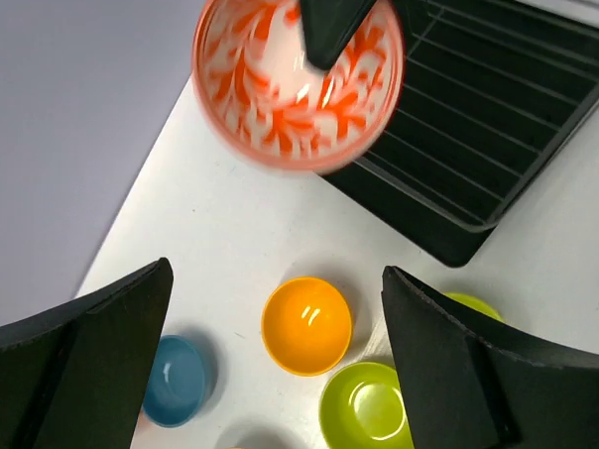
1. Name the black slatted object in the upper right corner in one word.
Rack
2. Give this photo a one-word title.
Tableware
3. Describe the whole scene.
A wrist or gripper camera looks down at a white table, with two dark gripper fingers in the foreground. Several small, colourful cups or bowls sit near the bottom, in blue, orange and green. A black rack is at the upper right, and a white dish with an orange leafy pattern is at the top, partly covered by a dark object.
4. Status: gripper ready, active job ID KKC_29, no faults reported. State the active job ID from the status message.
KKC_29
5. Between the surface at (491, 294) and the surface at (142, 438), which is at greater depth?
surface at (142, 438)
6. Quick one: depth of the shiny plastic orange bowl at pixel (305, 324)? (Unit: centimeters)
48.2
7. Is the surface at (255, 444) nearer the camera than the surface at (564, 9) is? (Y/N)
N
